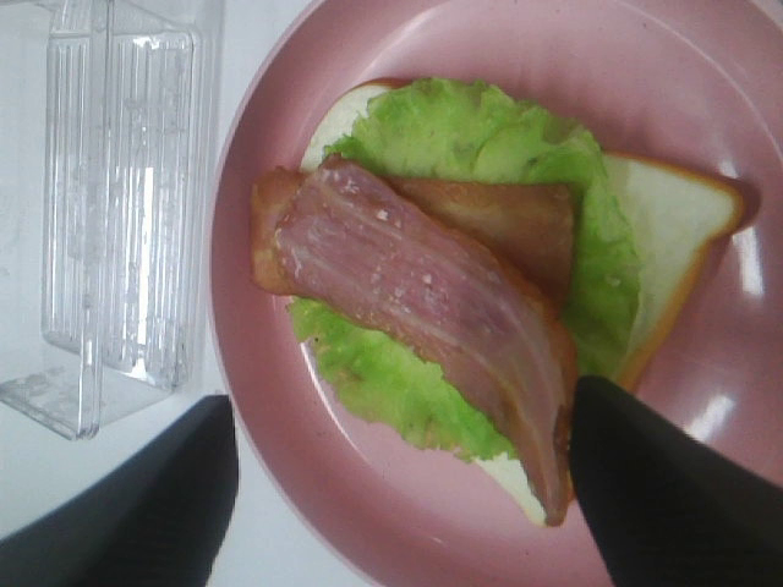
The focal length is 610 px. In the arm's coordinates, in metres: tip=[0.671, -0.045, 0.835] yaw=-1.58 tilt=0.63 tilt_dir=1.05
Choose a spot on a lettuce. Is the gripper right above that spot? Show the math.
Lettuce: at (447, 129)
Spot straight below the gripper: (483, 381)
Gap right in the image ≈ -0.019 m
Gap up in the image ≈ 0.069 m
Image right, in the arm's axes = (cos(yaw), sin(yaw)) = (cos(-1.58), sin(-1.58)) = (-0.009, -1.000)
Image up, in the arm's axes = (-sin(yaw), cos(yaw)) = (1.000, -0.009)
Move = gap right × image right + gap up × image up = -0.019 × (-0.009, -1.000) + 0.069 × (1.000, -0.009) = (0.069, 0.018) m
New position = tip + move = (0.671, -0.045) + (0.069, 0.018) = (0.740, -0.027) m
Length of the move = √(0.069² + 0.018²) = 0.071 m
Lined up (within 0.02 m)? 0.071 ≥ 0.02, so no
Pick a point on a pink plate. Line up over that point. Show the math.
Pink plate: at (675, 82)
Spot straight below the gripper: (483, 381)
Gap right in the image ≈ 0.038 m
Gap up in the image ≈ 0.078 m
Image right, in the arm's axes = (cos(yaw), sin(yaw)) = (cos(-1.58), sin(-1.58)) = (-0.009, -1.000)
Image up, in the arm's axes = (-sin(yaw), cos(yaw)) = (1.000, -0.009)
Move = gap right × image right + gap up × image up = 0.038 × (-0.009, -1.000) + 0.078 × (1.000, -0.009) = (0.078, -0.039) m
New position = tip + move = (0.671, -0.045) + (0.078, -0.039) = (0.749, -0.084) m
Length of the move = √(0.078² + (-0.039)²) = 0.087 m
Lined up before moving (within 0.02 m)? 0.087 ≥ 0.02, so no
